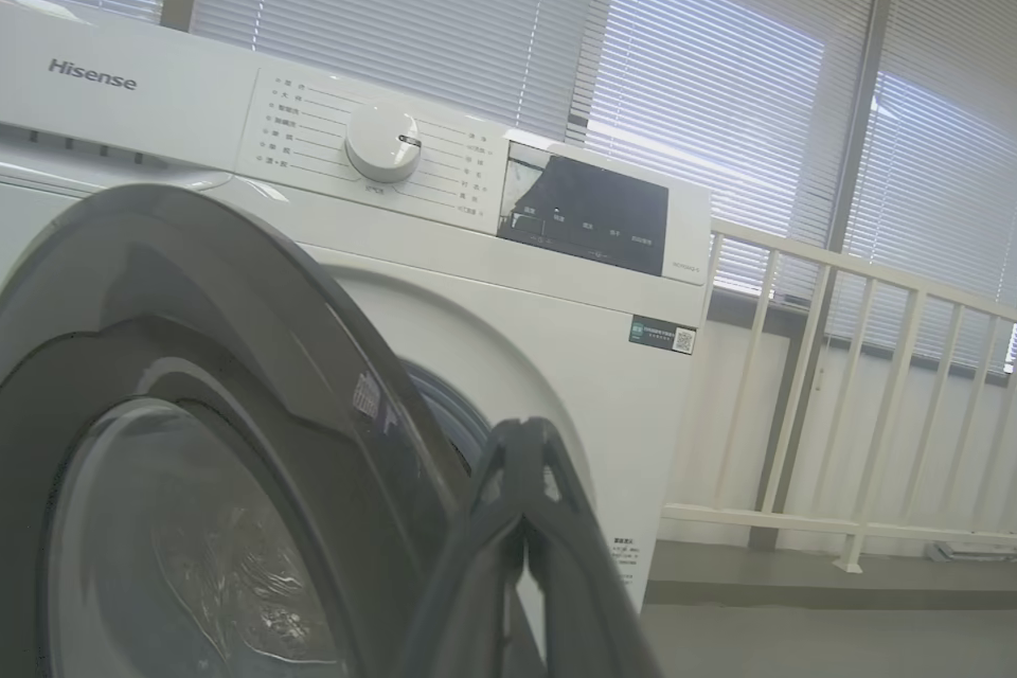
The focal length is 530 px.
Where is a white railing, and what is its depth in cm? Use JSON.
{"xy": [1007, 495], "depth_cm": 166.5}
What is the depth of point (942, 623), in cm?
141.9
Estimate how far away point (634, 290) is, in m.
0.457
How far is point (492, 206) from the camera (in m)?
0.420
